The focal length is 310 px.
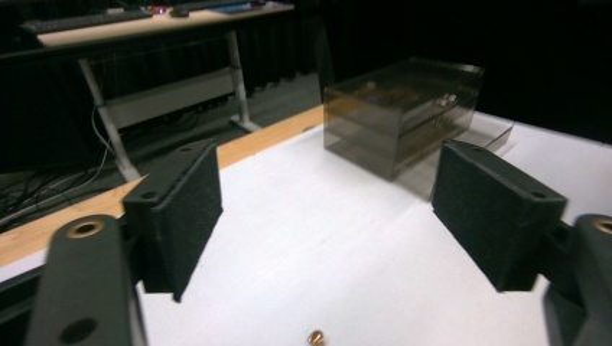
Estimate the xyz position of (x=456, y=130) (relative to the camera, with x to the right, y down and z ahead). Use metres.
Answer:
(0.252, -0.072, 0.523)

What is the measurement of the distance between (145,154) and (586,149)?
1.940 m

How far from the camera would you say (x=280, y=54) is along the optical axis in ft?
8.459

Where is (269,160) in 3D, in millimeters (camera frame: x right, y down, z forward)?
(-59, -20, 500)

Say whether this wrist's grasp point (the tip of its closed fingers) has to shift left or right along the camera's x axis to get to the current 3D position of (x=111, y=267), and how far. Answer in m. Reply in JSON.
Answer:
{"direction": "left", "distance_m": 0.041}

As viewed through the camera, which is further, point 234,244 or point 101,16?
point 101,16

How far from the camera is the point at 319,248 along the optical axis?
1.125ft

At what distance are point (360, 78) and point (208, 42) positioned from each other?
1.923m

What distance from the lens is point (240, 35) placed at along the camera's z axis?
2291 millimetres

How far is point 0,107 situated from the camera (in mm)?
1387

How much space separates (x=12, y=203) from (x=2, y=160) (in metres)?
0.217

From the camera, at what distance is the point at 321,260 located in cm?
32.9

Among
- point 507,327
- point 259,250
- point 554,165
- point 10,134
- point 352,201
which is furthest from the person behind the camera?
point 10,134

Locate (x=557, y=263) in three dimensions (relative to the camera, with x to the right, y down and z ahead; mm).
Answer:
(57, 20, 71)

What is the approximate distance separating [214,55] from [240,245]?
211.3 centimetres

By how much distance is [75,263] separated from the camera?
0.192 ft

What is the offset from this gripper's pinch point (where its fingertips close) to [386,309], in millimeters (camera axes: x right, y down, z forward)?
(67, 127, 173)

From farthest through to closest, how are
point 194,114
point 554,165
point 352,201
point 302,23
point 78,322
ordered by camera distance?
point 302,23
point 194,114
point 554,165
point 352,201
point 78,322

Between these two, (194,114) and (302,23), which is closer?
(194,114)

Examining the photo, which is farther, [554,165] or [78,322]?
[554,165]

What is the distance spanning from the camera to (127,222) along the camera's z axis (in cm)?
7.2

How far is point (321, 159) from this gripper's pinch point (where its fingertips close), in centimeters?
38.9

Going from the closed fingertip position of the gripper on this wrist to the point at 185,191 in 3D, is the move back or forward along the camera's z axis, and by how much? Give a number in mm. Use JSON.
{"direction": "back", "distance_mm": 26}

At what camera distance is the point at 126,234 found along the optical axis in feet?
0.239

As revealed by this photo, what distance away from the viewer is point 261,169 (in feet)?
1.574

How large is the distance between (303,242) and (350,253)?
0.052 m

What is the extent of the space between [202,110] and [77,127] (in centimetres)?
93.3
